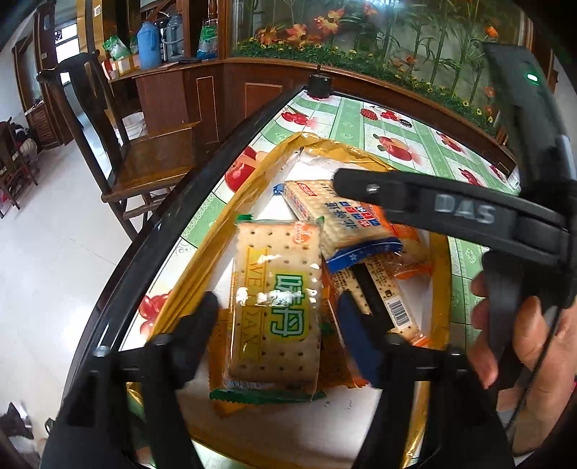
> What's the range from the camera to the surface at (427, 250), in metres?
0.176 metres
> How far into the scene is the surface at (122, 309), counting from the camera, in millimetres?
140 millimetres
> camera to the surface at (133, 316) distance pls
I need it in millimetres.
140 millimetres
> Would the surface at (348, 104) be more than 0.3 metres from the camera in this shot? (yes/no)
yes
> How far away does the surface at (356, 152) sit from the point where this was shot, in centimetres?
23.5 centimetres
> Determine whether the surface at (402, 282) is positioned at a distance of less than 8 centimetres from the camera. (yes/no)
no
